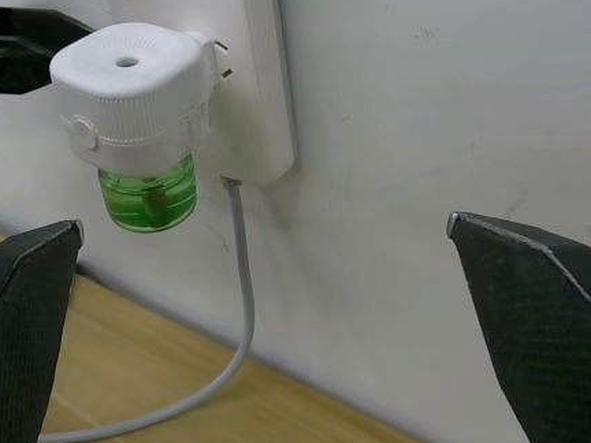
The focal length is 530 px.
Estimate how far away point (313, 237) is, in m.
0.31
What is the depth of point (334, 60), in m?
0.25
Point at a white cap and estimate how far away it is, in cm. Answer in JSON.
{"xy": [134, 84], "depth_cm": 19.3}
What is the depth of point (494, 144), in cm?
22.3
